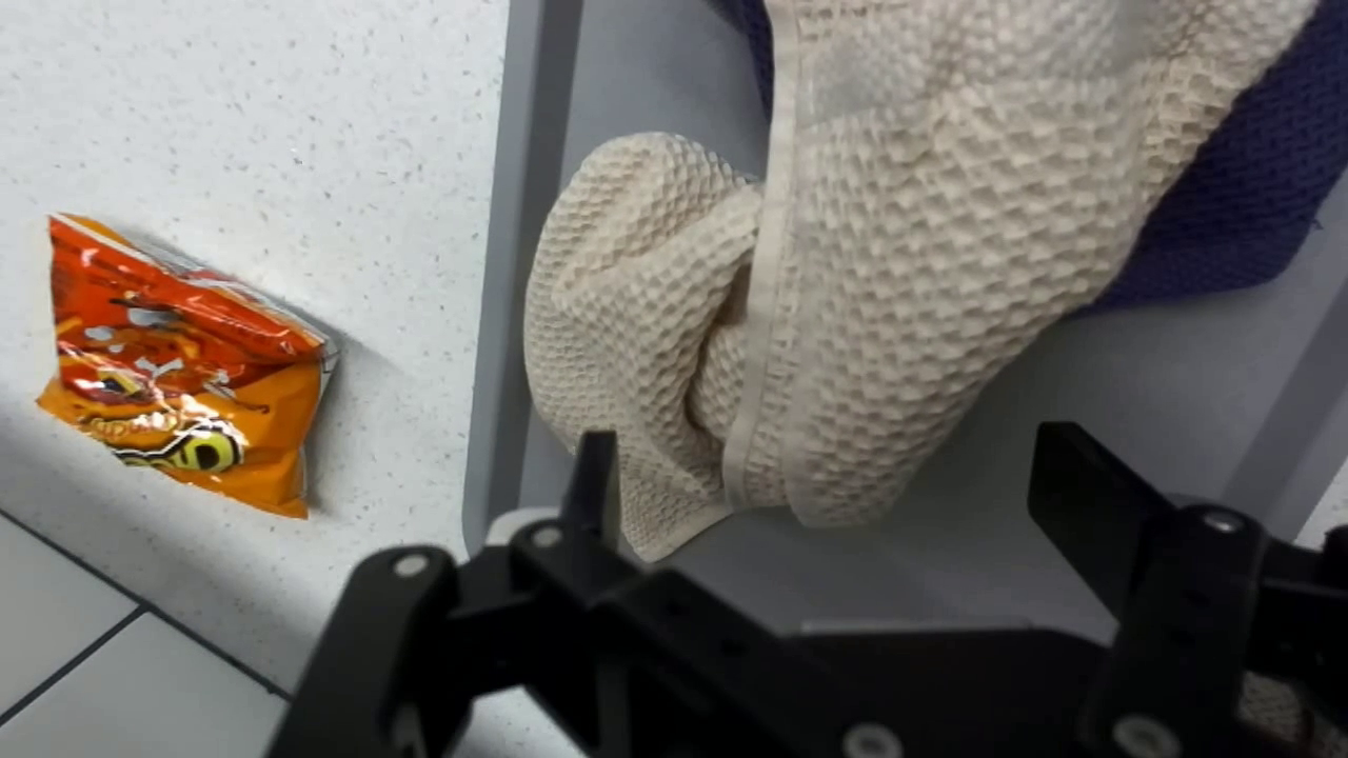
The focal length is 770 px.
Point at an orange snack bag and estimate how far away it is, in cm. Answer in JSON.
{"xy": [190, 367], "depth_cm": 31.1}
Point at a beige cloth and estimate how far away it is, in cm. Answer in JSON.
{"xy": [916, 242], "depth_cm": 14.6}
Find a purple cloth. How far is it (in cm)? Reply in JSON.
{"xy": [1233, 201], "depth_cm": 22.7}
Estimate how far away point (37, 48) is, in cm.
31.3
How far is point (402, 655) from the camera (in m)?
0.089
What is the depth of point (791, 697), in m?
0.074
